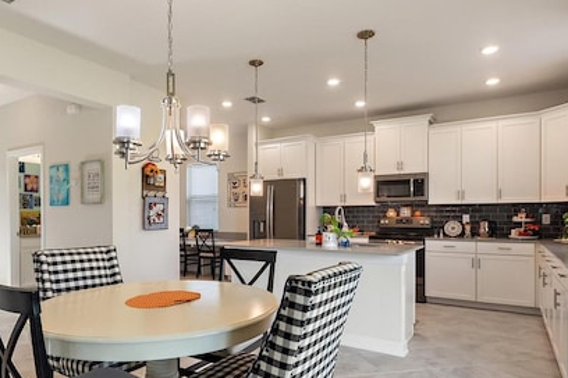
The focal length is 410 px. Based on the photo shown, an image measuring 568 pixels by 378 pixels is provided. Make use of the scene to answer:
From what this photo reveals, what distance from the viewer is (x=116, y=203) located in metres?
4.25

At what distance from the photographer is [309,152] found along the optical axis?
627 cm

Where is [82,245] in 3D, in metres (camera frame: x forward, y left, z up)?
(4.45, 2.29, -0.64)

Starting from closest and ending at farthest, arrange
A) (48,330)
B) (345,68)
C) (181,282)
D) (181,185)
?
(48,330) < (181,282) < (345,68) < (181,185)

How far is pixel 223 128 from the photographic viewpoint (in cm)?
268

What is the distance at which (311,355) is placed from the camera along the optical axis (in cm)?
139

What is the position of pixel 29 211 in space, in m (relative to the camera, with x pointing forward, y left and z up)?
(5.78, 3.77, -0.35)

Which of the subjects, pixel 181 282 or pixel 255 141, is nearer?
pixel 181 282

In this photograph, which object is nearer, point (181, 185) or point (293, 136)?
point (293, 136)

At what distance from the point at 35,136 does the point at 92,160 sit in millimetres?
1348

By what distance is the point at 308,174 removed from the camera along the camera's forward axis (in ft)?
20.4

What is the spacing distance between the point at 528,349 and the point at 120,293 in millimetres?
3323

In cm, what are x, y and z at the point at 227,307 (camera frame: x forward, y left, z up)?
(176, 25, -53)

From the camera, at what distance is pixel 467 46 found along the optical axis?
3804mm

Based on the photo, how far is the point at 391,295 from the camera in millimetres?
3354

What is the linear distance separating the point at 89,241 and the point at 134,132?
2.91m

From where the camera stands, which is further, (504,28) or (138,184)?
(138,184)

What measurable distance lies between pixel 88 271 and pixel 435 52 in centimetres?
346

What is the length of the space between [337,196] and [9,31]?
444cm

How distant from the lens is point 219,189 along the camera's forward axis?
7504mm

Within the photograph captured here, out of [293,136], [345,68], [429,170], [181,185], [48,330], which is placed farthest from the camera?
[181,185]

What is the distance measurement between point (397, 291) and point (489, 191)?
2.55 m

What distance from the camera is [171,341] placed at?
1.37 m
